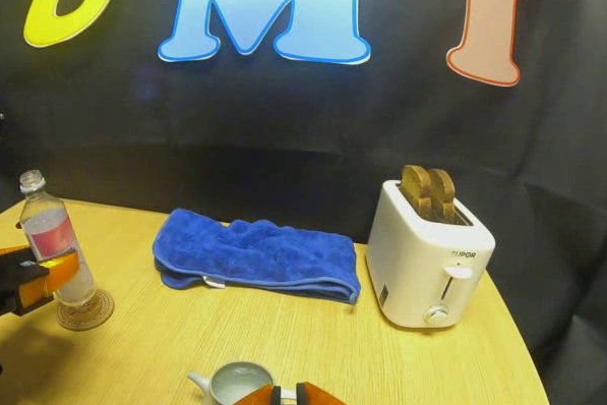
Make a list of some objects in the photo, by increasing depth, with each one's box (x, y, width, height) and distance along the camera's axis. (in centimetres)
white toaster: [366, 180, 129, 148]; 37.3 cm
round wooden coaster: [57, 289, 58, 42]; 38.9 cm
blue towel: [153, 209, 207, 95]; 50.2 cm

